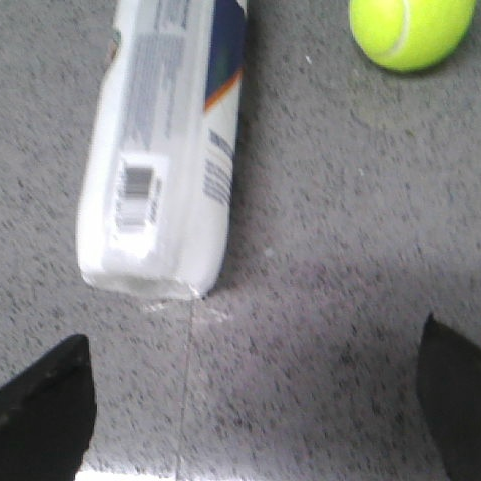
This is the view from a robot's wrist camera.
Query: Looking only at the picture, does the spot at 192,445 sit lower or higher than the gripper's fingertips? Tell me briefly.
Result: In the picture, the spot at 192,445 appears lower than the gripper's fingertips.
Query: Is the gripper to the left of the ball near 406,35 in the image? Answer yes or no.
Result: yes
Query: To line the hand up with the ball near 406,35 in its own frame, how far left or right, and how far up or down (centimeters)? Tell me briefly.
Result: Go 7.9 cm to the right and 7.4 cm up.
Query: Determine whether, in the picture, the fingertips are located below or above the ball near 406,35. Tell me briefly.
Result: In the picture, the fingertips are below the ball near 406,35.
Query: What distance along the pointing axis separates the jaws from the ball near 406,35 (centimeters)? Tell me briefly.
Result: The ball near 406,35 is 18.2 cm ahead.
